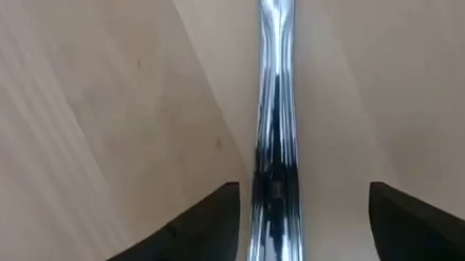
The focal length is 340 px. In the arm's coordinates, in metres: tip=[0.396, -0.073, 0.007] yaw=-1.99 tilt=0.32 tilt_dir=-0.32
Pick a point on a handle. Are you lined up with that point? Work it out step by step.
Handle: at (276, 244)
Going straight down, the gripper lands at: (304, 183)
Gap right in the picture ≈ -0.010 m
Gap up in the picture ≈ -0.021 m
Picture right, in the arm's axes = (cos(yaw), sin(yaw)) = (cos(-1.99), sin(-1.99)) = (-0.407, -0.913)
Picture up, in the arm's axes = (-sin(yaw), cos(yaw)) = (0.913, -0.407)
Move = gap right · picture right + gap up · picture up = -0.010 · (-0.407, -0.913) + (-0.021) · (0.913, -0.407) = (-0.015, 0.018) m
Goal = tip + move = (0.396, -0.073) + (-0.015, 0.018) = (0.381, -0.055) m
Length of the move = √((-0.015)² + 0.018²) = 0.023 m
Lined up (within 0.02 m)? 0.023 ≥ 0.02, so no
